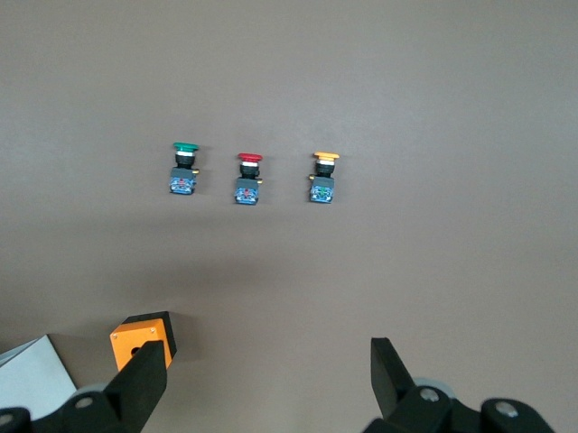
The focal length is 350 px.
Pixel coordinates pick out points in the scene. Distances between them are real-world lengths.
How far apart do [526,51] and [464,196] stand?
244 millimetres

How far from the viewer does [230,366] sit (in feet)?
2.020

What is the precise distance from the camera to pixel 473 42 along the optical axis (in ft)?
1.781

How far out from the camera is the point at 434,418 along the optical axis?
9.4cm

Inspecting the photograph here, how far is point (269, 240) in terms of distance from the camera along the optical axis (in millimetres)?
583

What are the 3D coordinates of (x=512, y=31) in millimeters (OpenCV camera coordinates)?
(346, -293, 541)

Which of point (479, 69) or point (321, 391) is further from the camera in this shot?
point (321, 391)

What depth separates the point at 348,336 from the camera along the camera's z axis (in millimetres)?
614

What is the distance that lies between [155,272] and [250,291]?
16.2cm

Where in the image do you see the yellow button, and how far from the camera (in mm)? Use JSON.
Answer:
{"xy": [324, 176], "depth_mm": 553}

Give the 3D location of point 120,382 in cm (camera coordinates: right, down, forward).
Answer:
(-5.6, 5.4, 11.4)

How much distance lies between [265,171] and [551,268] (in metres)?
0.524

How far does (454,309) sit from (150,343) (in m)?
0.588

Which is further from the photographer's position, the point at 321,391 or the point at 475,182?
the point at 321,391

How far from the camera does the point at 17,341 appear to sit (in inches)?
23.41

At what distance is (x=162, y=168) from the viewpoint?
560 millimetres

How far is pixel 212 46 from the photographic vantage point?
1.750ft

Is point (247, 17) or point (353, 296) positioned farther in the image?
point (353, 296)
